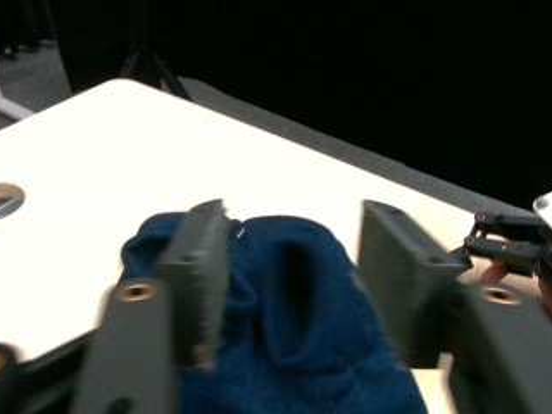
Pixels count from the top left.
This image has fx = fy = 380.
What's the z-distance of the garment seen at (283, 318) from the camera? 21.7 centimeters
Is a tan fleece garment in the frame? no
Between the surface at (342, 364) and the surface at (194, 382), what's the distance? 8.7 centimeters
